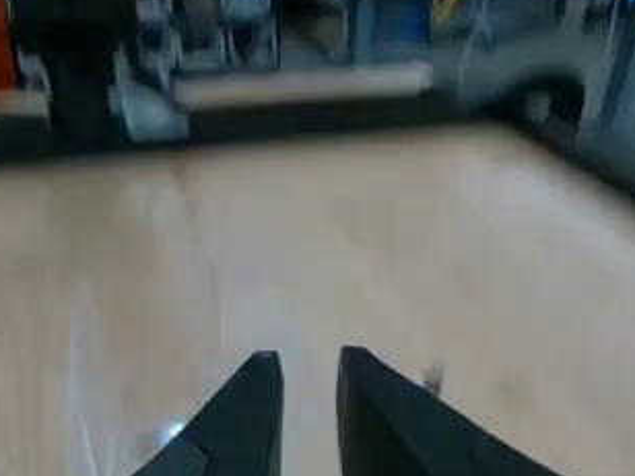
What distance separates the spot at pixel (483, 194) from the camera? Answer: Approximately 48.6 centimeters.
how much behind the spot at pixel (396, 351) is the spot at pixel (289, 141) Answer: Approximately 22.6 centimeters.
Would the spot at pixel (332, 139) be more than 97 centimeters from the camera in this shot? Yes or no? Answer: No.
